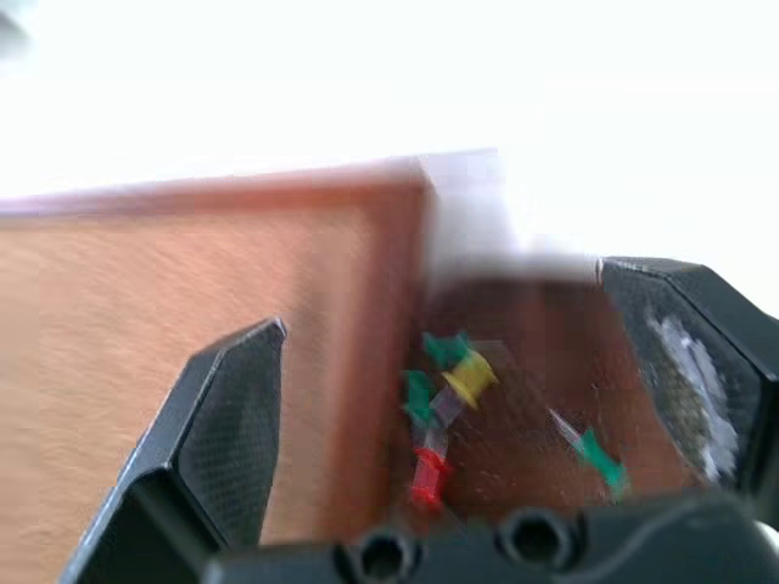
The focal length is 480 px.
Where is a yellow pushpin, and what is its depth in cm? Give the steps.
Location: (471, 376)
Opposite edges: (457, 392), (488, 365)
Apparent span = sqrt((488 - 457)**2 + (392 - 365)**2) = 41 px
Actual span ~ 1.4 cm
Depth = focal length * actual span / apparent span = 480 * 1.4 / 41 = 16.4 cm
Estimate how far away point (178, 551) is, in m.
0.062
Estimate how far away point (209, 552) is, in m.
0.065
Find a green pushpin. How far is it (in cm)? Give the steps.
Location: (447, 352)
Opposite edges: (425, 351), (468, 351)
Apparent span = 468 - 425 = 43 px
Actual span ~ 1.5 cm
Depth = focal length * actual span / apparent span = 480 * 1.5 / 43 = 16.7 cm
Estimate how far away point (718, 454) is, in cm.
6.8
